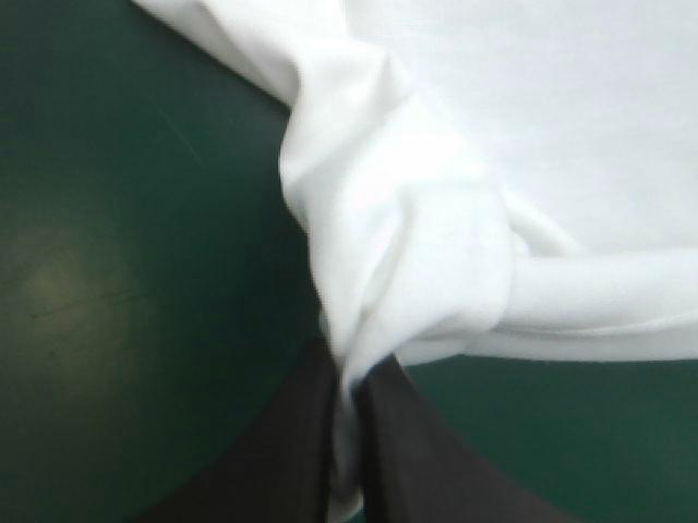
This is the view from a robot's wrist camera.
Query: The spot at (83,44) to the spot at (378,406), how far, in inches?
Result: 5.5 inches
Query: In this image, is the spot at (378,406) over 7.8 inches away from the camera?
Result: no
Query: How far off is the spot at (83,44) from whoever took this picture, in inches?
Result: 6.4 inches
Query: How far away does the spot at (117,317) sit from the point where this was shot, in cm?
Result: 17.1 centimetres
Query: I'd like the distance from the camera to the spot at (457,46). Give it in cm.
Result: 17.8 centimetres
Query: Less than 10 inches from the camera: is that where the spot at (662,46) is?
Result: yes
